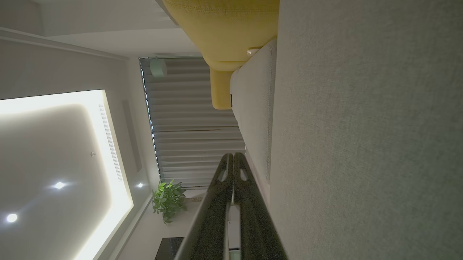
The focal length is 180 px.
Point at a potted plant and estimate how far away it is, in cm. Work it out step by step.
Pixel: (168, 195)
Edge pixels: (154, 212), (182, 188)
Size in the image = sqrt((182 - 154)**2 + (212 - 188)**2) = 37 px
Physical size ~ 72.1 cm
Depth = focal length * physical size / size in the image = 180 * 72.1 / 37 = 350.8 cm
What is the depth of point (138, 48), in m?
2.595
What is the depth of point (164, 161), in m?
4.301
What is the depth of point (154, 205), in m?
3.571
